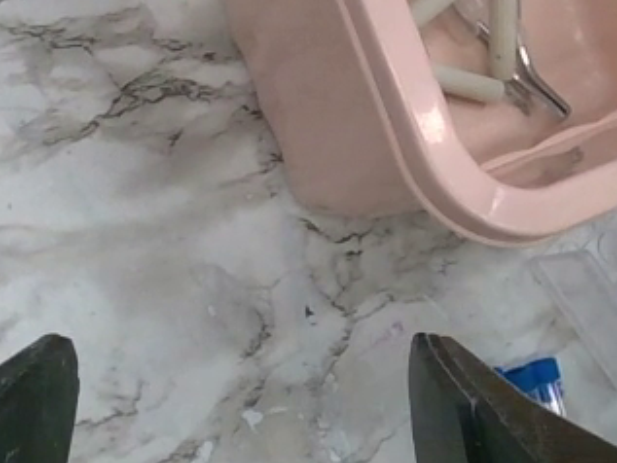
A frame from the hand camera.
The camera sees the surface at 191,205 at a depth of 321 millimetres.
Given the surface at 382,123 and the surface at 187,298, the farther one from the lens is the surface at 187,298.
The picture puts the surface at 117,427 at a depth of 302 millimetres.
Given the surface at 452,45 and the surface at 131,199, the farther one from the lens is the surface at 452,45.
